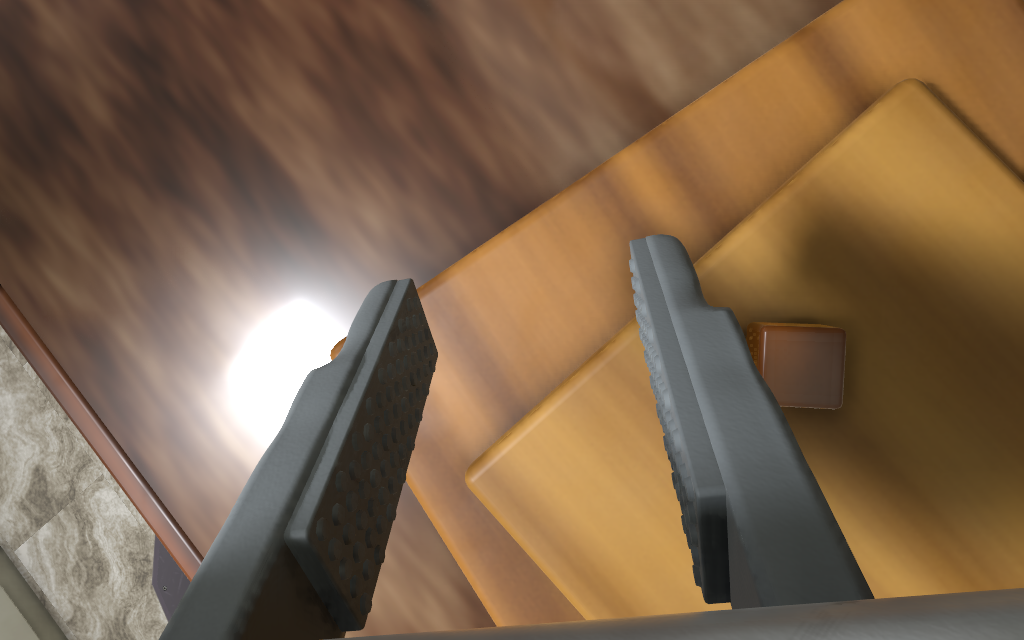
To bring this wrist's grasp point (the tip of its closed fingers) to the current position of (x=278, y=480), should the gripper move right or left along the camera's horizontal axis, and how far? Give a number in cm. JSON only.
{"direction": "left", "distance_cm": 3.7}

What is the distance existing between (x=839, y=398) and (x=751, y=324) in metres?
0.033

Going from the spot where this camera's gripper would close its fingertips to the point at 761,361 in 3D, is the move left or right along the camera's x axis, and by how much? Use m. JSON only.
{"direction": "right", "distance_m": 0.070}

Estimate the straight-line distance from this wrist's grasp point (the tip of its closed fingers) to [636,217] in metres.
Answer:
0.084

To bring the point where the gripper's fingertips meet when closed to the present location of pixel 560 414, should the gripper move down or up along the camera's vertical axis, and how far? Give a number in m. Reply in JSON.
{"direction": "down", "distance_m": 0.042}

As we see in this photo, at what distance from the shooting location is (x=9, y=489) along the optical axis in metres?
1.375

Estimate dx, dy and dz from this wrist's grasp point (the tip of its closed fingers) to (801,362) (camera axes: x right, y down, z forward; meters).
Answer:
(0.080, 0.022, 0.030)

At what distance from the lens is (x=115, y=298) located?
287mm

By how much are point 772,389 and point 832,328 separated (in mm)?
24

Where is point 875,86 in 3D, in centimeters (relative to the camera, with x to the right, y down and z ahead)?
(12.1, -7.8, 20.1)

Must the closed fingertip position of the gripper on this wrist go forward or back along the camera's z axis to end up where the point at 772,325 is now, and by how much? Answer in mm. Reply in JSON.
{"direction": "forward", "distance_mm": 32}

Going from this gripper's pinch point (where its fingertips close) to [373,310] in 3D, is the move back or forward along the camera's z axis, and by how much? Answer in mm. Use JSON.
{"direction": "back", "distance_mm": 22}

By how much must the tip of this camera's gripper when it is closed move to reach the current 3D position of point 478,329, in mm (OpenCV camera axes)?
(-17, 13, 80)

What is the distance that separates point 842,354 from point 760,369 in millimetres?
23

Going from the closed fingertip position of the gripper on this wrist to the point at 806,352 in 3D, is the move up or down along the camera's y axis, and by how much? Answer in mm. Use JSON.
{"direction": "down", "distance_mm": 19}

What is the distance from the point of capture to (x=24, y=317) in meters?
0.296

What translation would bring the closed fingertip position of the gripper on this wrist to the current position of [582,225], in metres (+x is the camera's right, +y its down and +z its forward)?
(0.021, -0.024, 0.072)

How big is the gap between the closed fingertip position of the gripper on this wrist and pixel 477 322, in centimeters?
8.2

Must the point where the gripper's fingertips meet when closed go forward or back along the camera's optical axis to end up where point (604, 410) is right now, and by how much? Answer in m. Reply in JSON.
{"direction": "forward", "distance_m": 0.059}

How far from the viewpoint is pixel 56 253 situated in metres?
0.290
